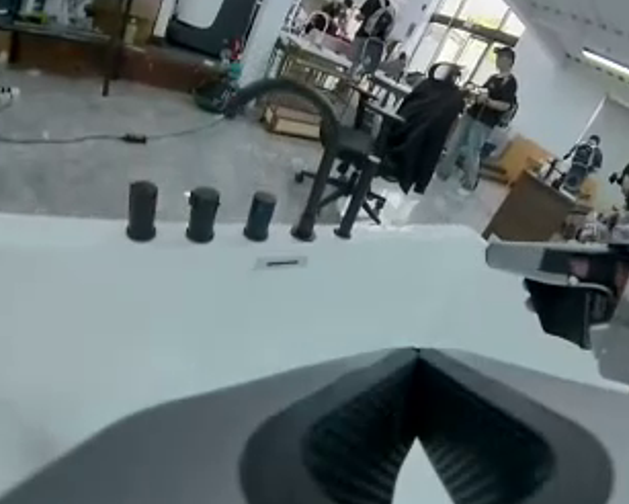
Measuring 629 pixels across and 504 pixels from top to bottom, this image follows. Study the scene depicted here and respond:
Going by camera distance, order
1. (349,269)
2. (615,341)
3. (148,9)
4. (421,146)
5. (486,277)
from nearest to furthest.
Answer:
(615,341) → (349,269) → (486,277) → (421,146) → (148,9)

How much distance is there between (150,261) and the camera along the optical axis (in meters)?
0.489

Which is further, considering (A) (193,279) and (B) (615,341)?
(A) (193,279)

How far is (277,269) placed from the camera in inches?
24.15

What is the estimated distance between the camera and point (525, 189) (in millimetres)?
1734

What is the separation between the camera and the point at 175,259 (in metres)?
0.510

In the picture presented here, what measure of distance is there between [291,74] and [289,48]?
219mm

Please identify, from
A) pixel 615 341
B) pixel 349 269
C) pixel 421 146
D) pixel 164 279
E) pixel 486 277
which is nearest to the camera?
pixel 615 341

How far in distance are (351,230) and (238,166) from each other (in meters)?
1.451

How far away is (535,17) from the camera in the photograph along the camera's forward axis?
8.957 feet

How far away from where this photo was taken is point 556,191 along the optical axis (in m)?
1.524

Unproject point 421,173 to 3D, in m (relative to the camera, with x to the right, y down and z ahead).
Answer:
(0.572, -0.431, 1.586)

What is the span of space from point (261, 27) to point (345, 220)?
2.579 meters

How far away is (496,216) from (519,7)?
3346mm

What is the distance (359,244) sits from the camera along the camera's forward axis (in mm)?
692

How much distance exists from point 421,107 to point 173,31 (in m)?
2.424

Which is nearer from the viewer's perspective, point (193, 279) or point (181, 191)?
point (193, 279)

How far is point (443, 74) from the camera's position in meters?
1.525

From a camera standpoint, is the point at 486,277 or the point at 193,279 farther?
the point at 486,277

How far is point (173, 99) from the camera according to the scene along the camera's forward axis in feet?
7.621

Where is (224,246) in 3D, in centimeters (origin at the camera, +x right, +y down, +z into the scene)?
(-15.4, -0.7, 55.0)

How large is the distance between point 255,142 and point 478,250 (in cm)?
189.2

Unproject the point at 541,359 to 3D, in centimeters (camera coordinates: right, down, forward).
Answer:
(64.4, 35.3, 74.8)
